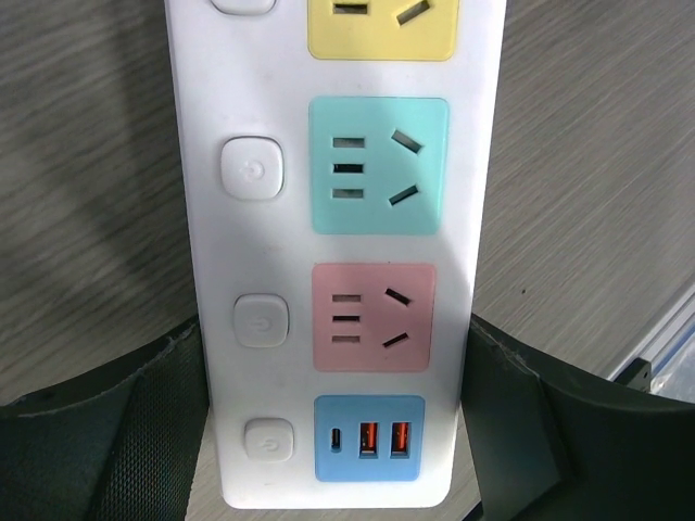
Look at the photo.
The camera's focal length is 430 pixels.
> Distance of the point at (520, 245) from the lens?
23.7 centimetres.
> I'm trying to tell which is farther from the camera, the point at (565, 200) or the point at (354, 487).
The point at (565, 200).
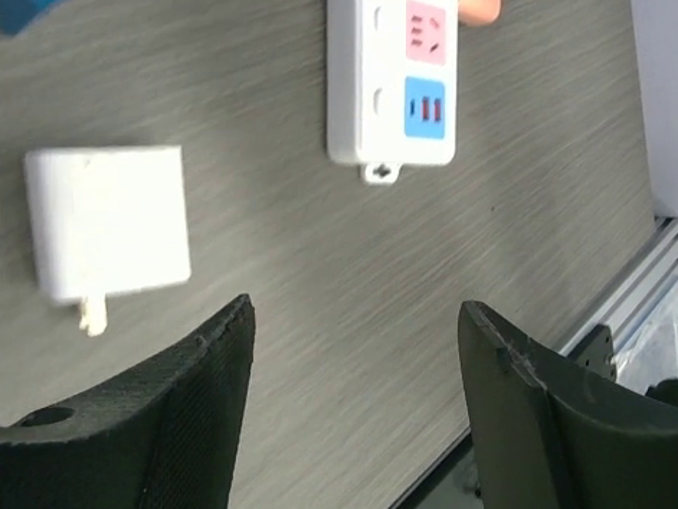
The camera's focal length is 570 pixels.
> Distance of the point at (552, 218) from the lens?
46.6 centimetres.
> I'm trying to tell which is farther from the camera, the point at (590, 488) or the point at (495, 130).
The point at (495, 130).
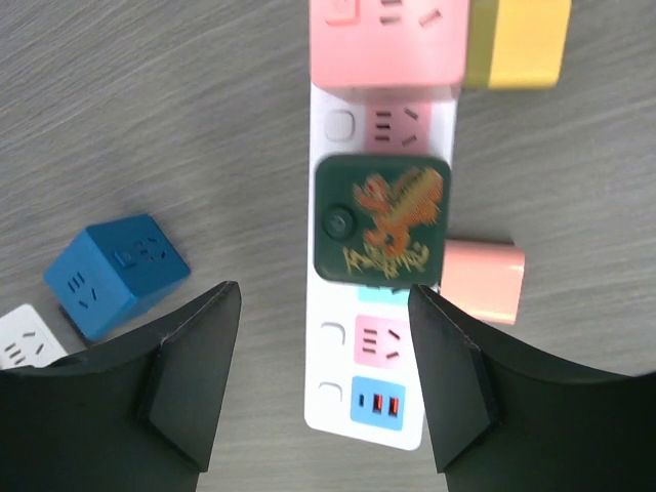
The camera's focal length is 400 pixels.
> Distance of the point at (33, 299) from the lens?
36.9 centimetres.
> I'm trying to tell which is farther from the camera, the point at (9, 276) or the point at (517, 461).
The point at (9, 276).
